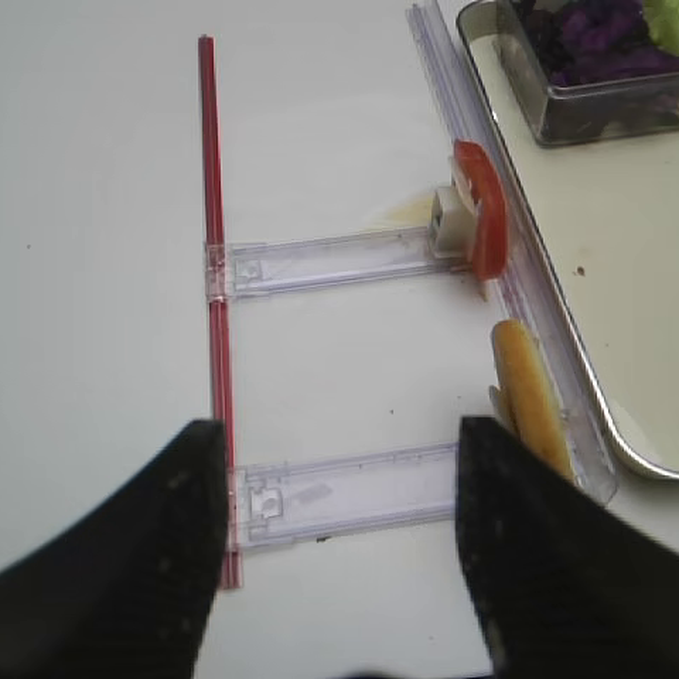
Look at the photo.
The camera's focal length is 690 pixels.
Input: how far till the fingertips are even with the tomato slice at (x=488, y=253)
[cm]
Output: I'd say 25 cm.
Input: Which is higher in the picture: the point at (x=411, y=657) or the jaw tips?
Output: In the picture, the jaw tips appear higher than the point at (x=411, y=657).
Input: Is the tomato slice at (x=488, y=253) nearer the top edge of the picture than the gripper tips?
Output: Yes.
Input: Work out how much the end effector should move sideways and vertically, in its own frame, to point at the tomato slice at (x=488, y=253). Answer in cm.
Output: It's 8 cm right and 4 cm down in the gripper's frame.
